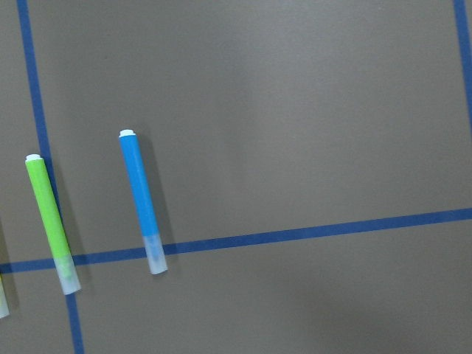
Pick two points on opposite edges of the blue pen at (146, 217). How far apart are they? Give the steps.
Physical size ≈ 13.6 cm
Endpoints: (126, 129), (159, 272)
Apparent size = sqrt((159 - 126)^2 + (272 - 129)^2) = 147 px
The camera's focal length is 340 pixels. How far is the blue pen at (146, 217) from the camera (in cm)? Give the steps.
Distance from the camera = focal length * physical size / apparent size = 340 * 13.6 / 147 = 31.5 cm
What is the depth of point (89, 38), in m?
0.32
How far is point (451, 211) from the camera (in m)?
0.31
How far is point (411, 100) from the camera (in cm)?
30.6
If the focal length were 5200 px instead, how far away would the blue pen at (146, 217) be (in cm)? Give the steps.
Distance from the camera = focal length * physical size / apparent size = 5200 * 13.6 / 147 = 481.1 cm
